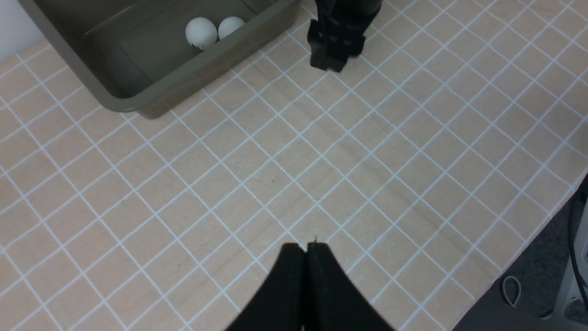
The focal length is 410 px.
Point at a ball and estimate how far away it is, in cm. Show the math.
Location: (200, 29)
Endpoints: (188, 40), (213, 24)
Span in pixels = sqrt((213 - 188)^2 + (40 - 24)^2) = 30 px
True span: about 3.8 cm
Distance from the camera = focal length * true span / span in pixels = 410 * 3.8 / 30 = 51.9 cm
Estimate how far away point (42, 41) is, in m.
0.55
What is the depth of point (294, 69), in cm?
55.1
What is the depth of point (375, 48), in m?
0.57
